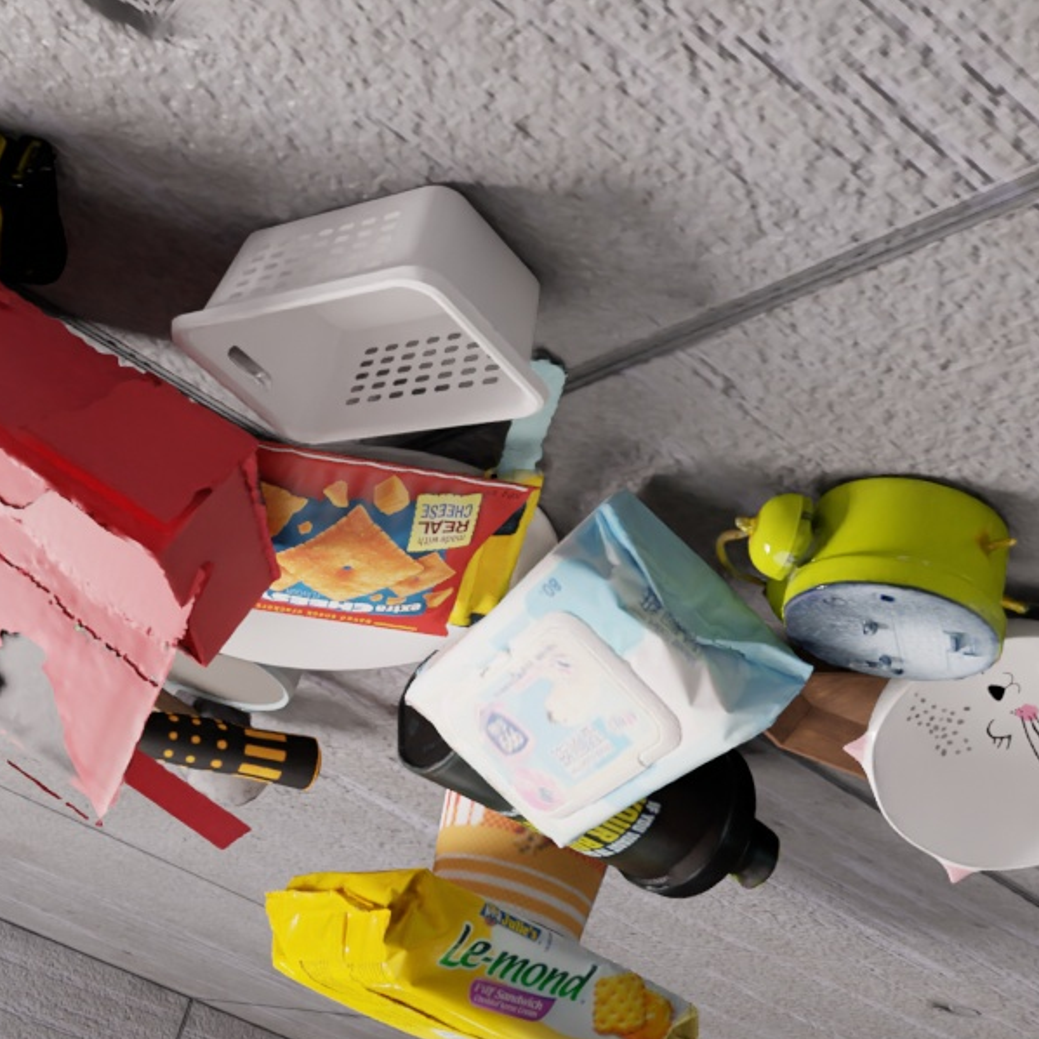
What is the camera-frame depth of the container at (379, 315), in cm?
57.6
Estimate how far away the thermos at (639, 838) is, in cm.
86.4
